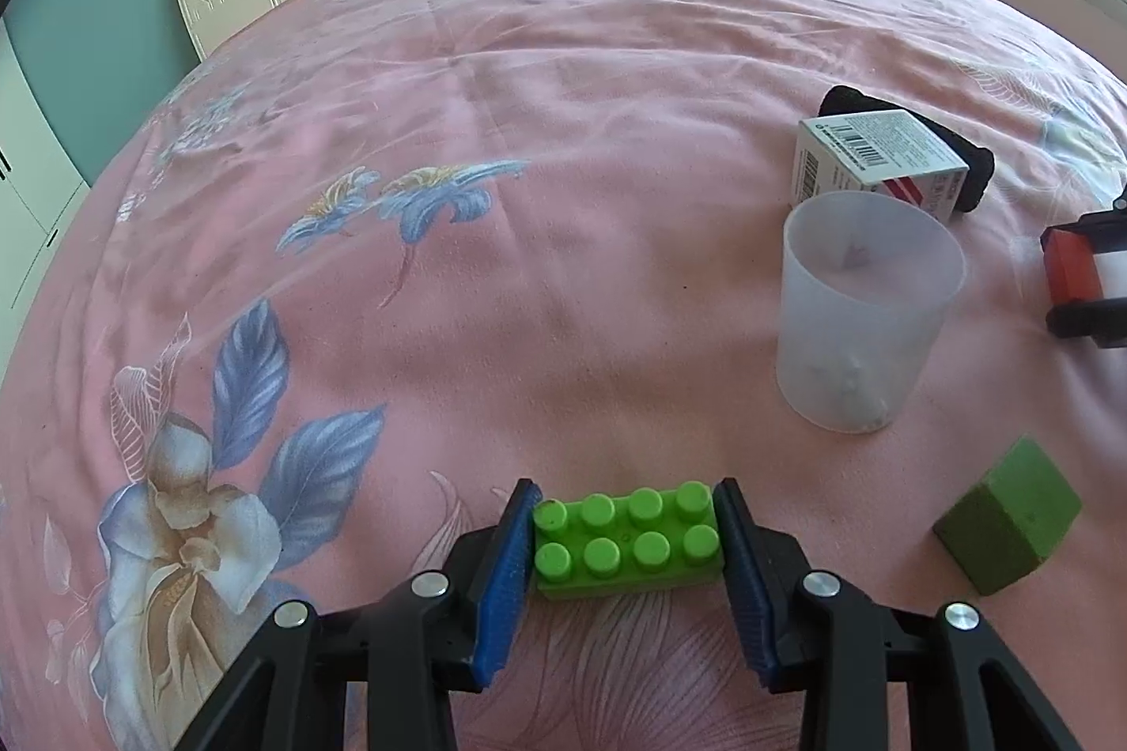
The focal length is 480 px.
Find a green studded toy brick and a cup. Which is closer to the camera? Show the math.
Green studded toy brick: pixel (649, 538), depth ≈ 9.9 cm
Cup: pixel (873, 270), depth ≈ 12.9 cm
Comparison: 9.9 < 12.9
Closer to the camera: green studded toy brick
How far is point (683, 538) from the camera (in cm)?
10.0
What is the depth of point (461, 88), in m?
0.261
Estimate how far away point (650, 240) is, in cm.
17.7
